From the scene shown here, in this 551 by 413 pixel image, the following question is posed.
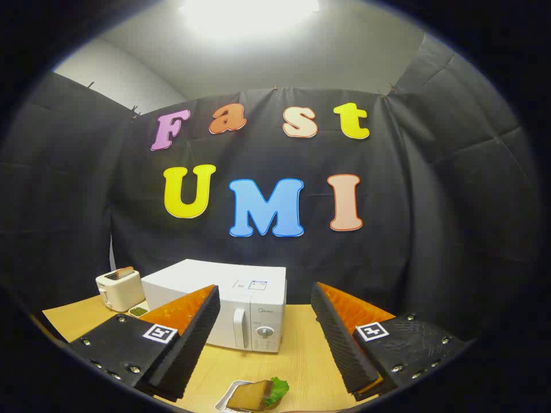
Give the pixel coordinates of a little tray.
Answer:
[223, 401]

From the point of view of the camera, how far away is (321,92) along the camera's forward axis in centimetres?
89.7

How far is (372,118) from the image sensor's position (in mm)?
833

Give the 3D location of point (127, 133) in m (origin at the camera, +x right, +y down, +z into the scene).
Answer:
(-1.088, -0.649, 0.975)

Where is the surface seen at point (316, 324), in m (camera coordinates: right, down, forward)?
(0.161, 0.502, 0.560)

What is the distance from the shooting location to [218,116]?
937mm

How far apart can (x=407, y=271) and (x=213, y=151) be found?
1.165 meters

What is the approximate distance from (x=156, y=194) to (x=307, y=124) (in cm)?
92.8

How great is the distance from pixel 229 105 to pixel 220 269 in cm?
100.4

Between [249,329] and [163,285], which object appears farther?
[163,285]

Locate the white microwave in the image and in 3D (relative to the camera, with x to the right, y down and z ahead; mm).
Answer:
(226, 307), at (-117, 279, 384)

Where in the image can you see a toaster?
(119,290)

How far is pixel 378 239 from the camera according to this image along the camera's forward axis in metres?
0.751

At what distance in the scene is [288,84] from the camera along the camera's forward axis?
184.3 centimetres

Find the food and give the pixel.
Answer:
(255,395)

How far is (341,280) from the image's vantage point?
76.7cm

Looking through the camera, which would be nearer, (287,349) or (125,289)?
(287,349)

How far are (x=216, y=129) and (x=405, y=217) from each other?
108.8 centimetres

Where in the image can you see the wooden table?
(296, 355)

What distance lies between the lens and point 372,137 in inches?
32.37

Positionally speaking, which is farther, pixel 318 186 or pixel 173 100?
pixel 173 100

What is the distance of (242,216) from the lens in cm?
85.1
